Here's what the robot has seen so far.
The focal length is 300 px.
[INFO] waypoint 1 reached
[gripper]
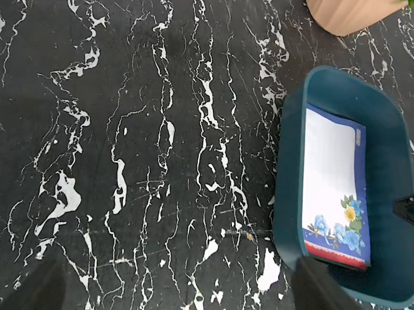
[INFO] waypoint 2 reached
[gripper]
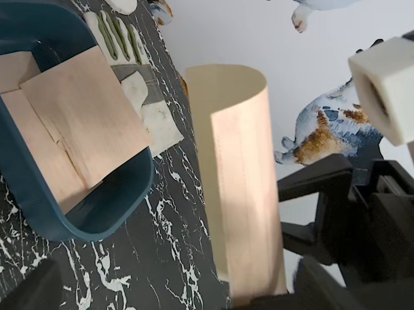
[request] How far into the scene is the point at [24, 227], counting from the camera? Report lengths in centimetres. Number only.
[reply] 29.0
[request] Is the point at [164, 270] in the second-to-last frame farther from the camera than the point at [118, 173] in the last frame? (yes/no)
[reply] No
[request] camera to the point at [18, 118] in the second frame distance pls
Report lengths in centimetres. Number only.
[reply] 30.0
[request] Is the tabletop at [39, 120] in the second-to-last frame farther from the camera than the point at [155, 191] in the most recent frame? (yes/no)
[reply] No
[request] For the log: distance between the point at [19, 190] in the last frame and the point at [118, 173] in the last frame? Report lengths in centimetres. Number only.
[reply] 14.2
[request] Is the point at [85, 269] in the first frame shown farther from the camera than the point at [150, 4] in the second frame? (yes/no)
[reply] No
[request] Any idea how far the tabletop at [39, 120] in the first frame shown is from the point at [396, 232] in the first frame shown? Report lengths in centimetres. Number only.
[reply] 42.4
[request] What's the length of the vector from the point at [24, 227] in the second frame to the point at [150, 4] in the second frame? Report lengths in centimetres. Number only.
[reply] 62.9
